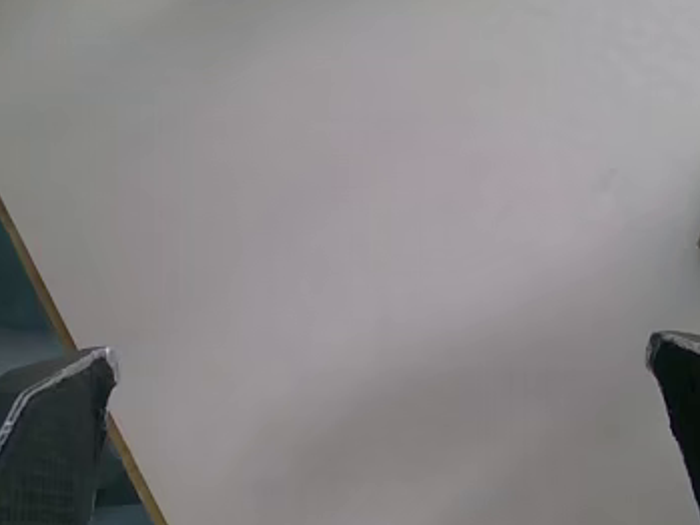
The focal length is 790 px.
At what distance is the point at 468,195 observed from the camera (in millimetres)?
206

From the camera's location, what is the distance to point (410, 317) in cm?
18.6

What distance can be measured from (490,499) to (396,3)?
0.17m

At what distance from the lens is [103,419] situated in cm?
9.8

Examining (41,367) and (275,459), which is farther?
(275,459)

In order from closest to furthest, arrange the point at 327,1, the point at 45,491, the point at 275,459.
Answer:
the point at 45,491 → the point at 275,459 → the point at 327,1

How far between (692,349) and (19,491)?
77mm

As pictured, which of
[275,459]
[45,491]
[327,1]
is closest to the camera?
[45,491]

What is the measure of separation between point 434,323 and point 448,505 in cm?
4.4

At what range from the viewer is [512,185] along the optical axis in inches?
8.06

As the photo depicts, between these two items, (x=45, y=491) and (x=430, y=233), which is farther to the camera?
(x=430, y=233)

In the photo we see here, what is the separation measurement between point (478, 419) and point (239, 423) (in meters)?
0.05

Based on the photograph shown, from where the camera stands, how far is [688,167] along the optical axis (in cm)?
19.7

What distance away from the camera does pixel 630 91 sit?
0.22 meters

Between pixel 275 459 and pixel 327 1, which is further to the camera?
pixel 327 1

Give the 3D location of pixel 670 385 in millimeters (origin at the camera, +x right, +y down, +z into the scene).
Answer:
(41, 16, 100)

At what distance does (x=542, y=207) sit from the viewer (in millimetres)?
199

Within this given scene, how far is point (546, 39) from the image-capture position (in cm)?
23.5

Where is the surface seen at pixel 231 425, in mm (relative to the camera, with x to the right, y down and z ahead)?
(-27, 38, 177)

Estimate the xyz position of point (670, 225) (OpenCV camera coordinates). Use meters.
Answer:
(0.076, -0.009, 0.188)

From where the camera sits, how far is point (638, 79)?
21.9 centimetres

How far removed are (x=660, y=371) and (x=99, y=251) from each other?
0.16m
